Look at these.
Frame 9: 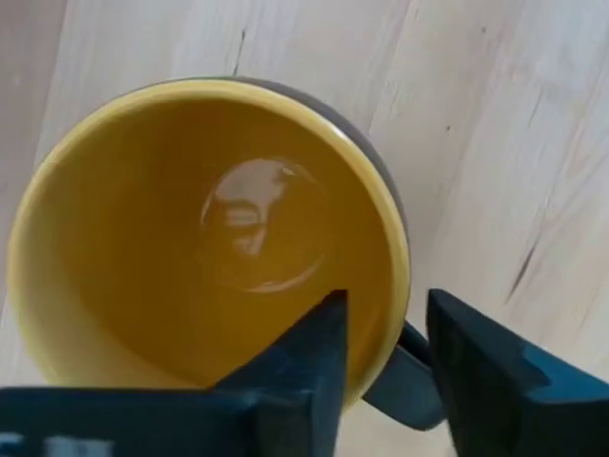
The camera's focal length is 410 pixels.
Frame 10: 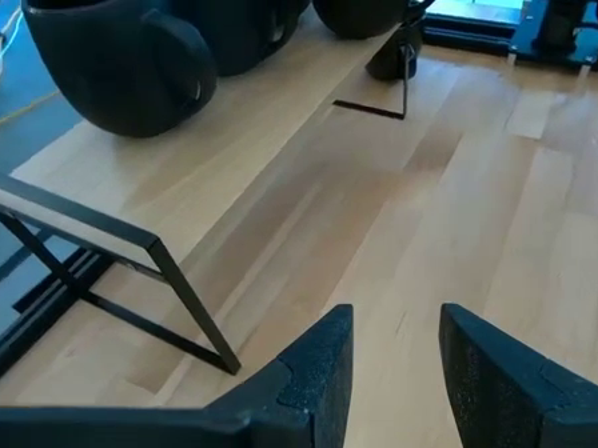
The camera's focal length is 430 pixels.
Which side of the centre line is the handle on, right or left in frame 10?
Left.
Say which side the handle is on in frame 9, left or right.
Right.
